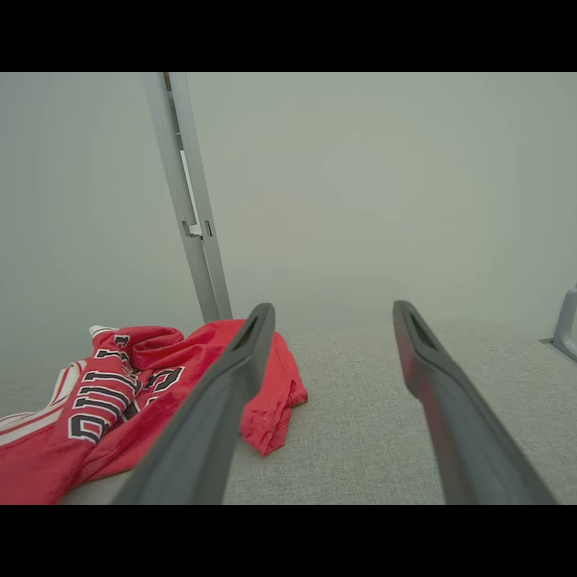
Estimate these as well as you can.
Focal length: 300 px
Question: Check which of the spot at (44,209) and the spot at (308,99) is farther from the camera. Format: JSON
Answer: {"value": "spot at (44,209)"}

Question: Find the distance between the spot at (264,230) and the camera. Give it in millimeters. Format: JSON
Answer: {"value_mm": 684}

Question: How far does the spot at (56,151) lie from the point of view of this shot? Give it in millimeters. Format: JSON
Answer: {"value_mm": 645}

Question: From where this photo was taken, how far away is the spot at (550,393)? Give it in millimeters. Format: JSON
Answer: {"value_mm": 275}

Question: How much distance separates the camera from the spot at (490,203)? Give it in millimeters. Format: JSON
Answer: {"value_mm": 653}

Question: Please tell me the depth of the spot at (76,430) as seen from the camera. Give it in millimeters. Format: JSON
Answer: {"value_mm": 248}

